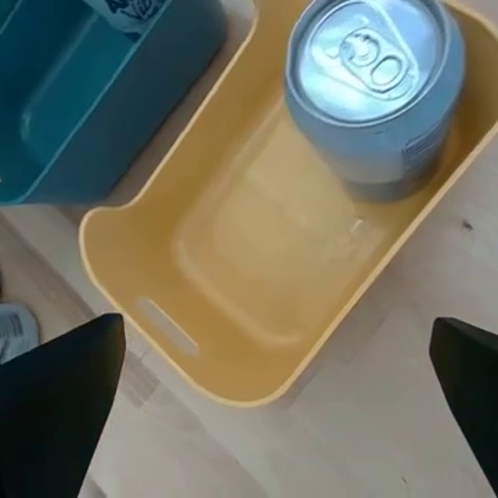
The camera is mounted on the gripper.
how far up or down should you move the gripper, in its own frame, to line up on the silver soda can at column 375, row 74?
up 5.9 cm
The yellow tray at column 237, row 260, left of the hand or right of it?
left
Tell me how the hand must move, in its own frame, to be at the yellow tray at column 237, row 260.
left 1.0 cm, down 5.3 cm, forward 17.8 cm
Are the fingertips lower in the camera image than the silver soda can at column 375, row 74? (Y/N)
Y
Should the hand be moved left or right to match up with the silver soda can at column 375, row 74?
right
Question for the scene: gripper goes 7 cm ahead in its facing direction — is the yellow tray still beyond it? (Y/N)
Y
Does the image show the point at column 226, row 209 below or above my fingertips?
above
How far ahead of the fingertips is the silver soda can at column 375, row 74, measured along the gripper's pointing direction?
6.8 cm
